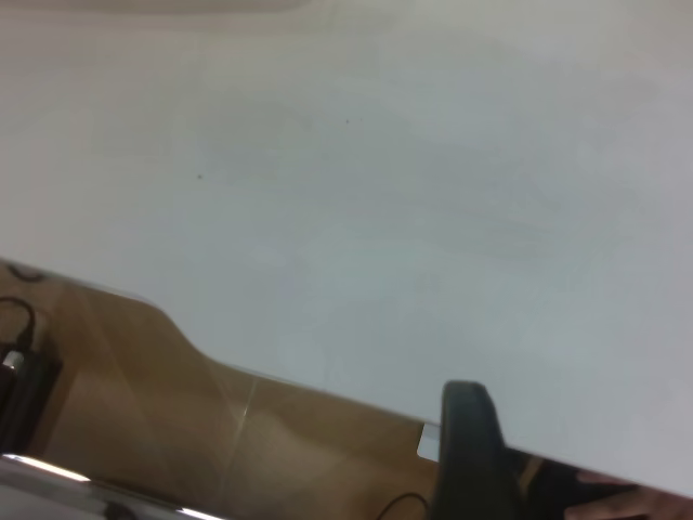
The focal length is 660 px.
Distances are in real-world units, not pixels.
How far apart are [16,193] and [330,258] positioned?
20.3cm

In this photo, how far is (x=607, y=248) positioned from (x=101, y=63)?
354 mm

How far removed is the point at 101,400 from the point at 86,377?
5.7cm

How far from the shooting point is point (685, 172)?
43.5 centimetres

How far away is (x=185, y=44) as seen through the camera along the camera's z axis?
1.481ft

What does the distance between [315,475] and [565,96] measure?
1034mm

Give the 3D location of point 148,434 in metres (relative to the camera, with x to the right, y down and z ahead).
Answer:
(-0.387, 0.342, 1.339)

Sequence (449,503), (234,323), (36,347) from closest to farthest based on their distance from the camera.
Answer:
(449,503) < (234,323) < (36,347)

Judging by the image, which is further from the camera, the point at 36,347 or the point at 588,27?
the point at 36,347

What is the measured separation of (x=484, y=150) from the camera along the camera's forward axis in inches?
17.17

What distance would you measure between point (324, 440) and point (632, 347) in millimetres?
987

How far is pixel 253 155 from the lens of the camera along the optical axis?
0.432 metres

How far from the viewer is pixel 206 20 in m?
0.457

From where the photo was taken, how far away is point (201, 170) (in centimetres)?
42.9

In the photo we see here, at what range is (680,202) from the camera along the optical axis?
16.90 inches

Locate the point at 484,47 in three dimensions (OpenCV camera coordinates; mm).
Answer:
(99, -150, 456)

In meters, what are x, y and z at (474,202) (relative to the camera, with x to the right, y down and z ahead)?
(0.087, -0.041, 0.426)

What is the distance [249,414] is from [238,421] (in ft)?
0.086

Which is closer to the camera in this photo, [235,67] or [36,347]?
[235,67]

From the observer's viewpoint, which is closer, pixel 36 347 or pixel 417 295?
pixel 417 295

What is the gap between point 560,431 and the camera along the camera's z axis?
1.276ft

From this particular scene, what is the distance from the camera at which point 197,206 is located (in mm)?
422

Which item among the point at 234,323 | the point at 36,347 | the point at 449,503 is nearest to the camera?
the point at 449,503
